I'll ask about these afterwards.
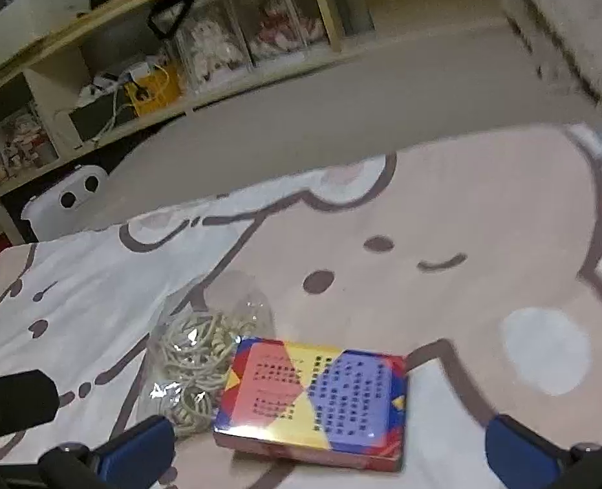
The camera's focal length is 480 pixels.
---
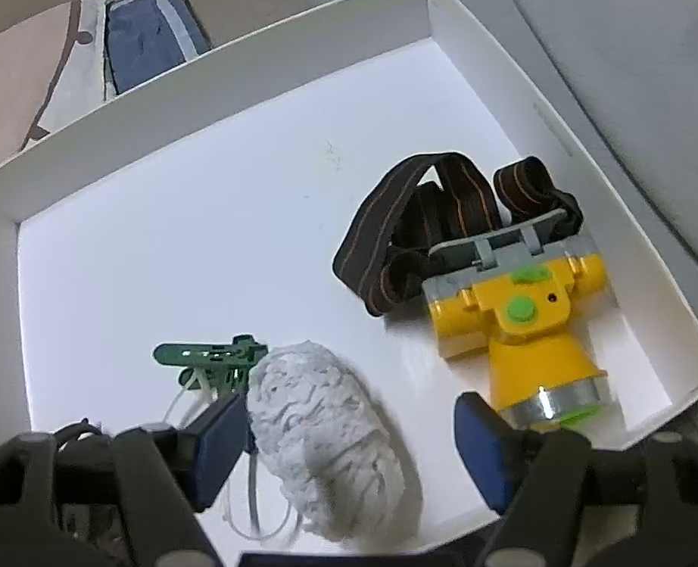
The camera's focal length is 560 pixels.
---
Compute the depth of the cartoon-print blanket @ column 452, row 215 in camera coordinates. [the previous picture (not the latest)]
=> The cartoon-print blanket @ column 452, row 215 appears at a camera distance of 34.9 cm.
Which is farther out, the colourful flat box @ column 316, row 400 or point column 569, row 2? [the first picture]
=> Given the colourful flat box @ column 316, row 400 and point column 569, row 2, the farther one from the lens is point column 569, row 2.
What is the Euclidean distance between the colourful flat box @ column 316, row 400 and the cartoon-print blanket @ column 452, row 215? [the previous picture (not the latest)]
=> The cartoon-print blanket @ column 452, row 215 lies at a distance from the colourful flat box @ column 316, row 400 of about 19.3 cm.
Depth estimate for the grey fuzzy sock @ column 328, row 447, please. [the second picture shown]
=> The estimated depth of the grey fuzzy sock @ column 328, row 447 from the camera is 19.9 cm.
